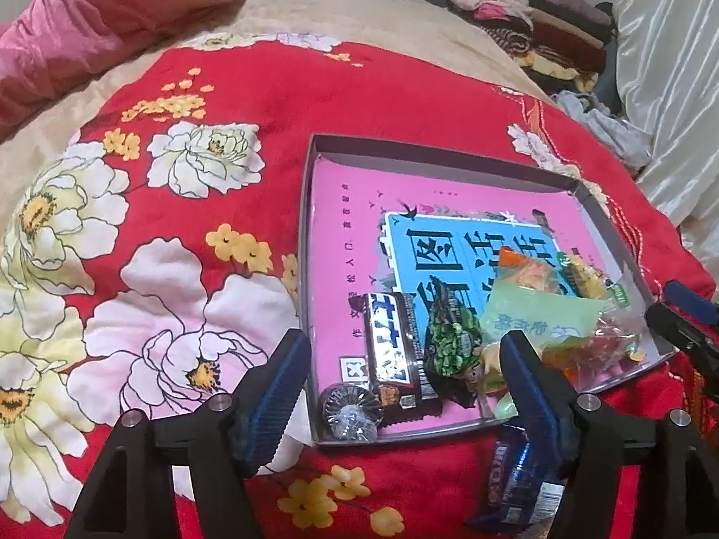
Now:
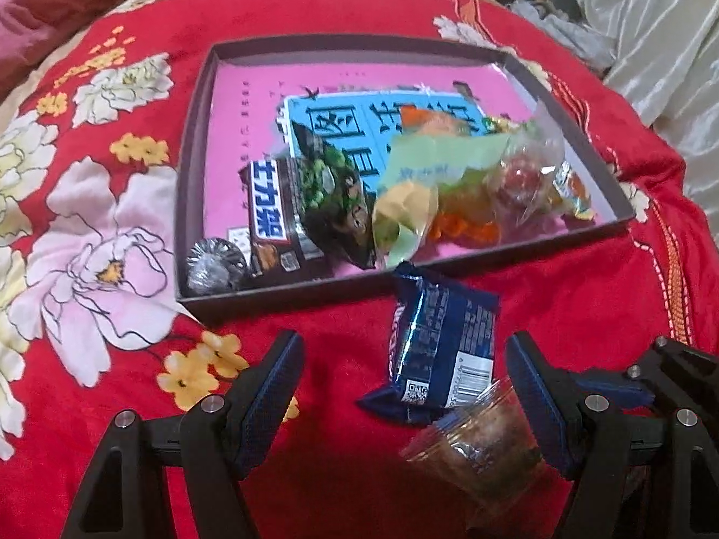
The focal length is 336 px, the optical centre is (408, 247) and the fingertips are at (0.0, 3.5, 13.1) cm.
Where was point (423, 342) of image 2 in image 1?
[524, 479]
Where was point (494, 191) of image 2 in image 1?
[580, 349]
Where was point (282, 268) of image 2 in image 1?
[400, 406]
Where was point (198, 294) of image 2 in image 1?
[338, 440]
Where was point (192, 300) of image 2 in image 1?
[330, 443]
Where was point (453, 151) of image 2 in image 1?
[551, 308]
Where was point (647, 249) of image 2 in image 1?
[678, 379]
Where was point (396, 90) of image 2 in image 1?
[486, 217]
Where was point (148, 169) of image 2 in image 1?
[251, 275]
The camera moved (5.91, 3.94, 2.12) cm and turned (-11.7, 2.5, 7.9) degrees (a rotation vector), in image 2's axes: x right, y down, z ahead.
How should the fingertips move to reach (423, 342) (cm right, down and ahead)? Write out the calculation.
Match in image 1: (524, 479)
Lens distortion: too large to triangulate
Depth ≈ 13.4 cm
Right of the camera = (x − centre x) × depth ÷ focal length = (423 − 408) × 13.4 ÷ 336 = 0.6 cm
Down from the camera = (y − centre y) × depth ÷ focal length = (342 − 247) × 13.4 ÷ 336 = 3.8 cm
From the fingertips = (right, down, depth) − fingertips = (0.6, 3.8, 13.4) − (0.0, 3.5, 13.1) = (0.6, 0.3, 0.3) cm
Would the fingertips close on that exact spot? yes
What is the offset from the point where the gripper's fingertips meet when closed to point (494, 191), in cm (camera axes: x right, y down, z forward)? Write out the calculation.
Match in image 1: (580, 349)
Lens distortion: too large to triangulate
Depth ≈ 16.4 cm
Right of the camera = (x − centre x) × depth ÷ focal length = (494 − 408) × 16.4 ÷ 336 = 4.2 cm
Down from the camera = (y − centre y) × depth ÷ focal length = (191 − 247) × 16.4 ÷ 336 = -2.7 cm
From the fingertips = (right, down, depth) − fingertips = (4.2, -2.7, 16.4) − (0.0, 3.5, 13.1) = (4.2, -6.2, 3.3) cm
Would the fingertips close on that exact spot? no
